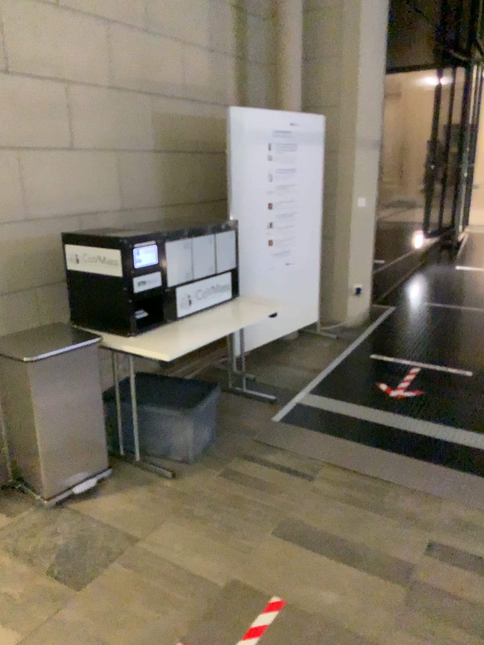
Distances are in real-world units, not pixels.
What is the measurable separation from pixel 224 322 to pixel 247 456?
758mm

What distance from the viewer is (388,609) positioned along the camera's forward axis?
1.89 metres

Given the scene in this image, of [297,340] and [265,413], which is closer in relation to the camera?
[265,413]

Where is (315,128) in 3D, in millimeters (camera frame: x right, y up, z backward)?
(613, 1545, -4344)

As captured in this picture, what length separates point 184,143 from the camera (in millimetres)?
4172

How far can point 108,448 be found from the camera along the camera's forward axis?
299 centimetres

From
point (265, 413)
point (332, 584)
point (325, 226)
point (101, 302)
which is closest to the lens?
point (332, 584)

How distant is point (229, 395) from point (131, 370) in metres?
0.81

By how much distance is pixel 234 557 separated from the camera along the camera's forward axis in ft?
7.05

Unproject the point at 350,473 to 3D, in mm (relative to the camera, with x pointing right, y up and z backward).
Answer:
(568, -822, -2730)

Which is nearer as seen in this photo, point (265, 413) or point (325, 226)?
point (265, 413)

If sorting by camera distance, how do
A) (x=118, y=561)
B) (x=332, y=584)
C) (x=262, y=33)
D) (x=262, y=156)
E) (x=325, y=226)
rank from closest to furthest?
(x=332, y=584) < (x=118, y=561) < (x=262, y=156) < (x=262, y=33) < (x=325, y=226)

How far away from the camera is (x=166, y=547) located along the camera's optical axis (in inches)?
87.1

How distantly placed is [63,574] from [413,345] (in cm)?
316

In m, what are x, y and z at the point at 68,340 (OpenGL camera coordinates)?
(-1.03, -0.15, -3.14)

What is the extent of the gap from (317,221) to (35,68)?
260 cm

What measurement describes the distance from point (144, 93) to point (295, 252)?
5.58 ft

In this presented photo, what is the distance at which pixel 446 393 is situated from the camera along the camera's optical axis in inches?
136

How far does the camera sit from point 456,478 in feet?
8.67

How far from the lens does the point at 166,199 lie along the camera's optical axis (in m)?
4.07

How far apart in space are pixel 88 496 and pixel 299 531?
3.43 feet

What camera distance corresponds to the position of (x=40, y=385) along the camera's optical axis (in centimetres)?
239

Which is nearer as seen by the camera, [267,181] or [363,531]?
[363,531]
